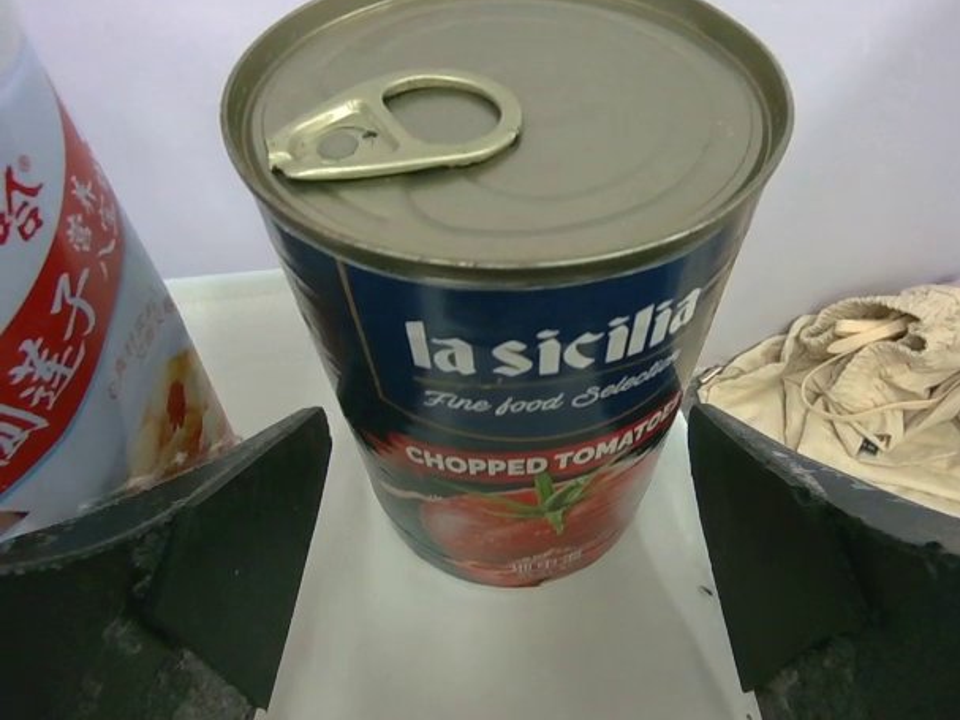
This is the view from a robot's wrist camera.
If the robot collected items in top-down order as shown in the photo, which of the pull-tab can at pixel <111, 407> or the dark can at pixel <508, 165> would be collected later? the pull-tab can
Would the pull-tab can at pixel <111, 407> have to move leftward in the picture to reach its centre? no
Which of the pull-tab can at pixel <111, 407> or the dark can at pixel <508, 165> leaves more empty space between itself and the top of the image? the pull-tab can
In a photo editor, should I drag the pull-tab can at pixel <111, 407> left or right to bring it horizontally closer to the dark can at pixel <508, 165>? right
